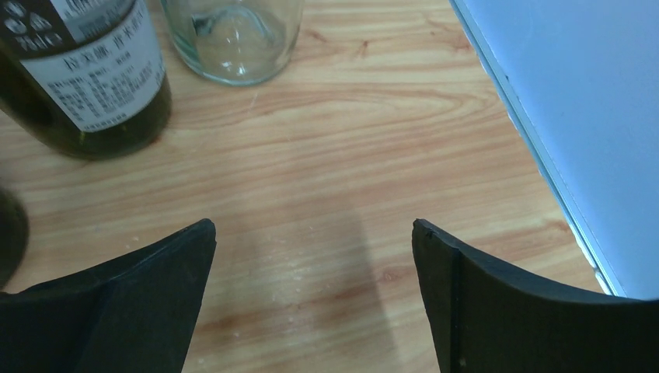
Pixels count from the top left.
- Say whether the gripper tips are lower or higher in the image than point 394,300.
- Higher
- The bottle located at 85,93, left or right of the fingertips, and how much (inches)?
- Left by 3.7 in
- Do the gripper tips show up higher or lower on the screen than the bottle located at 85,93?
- Lower
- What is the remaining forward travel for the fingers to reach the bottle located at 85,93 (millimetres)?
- 34 mm
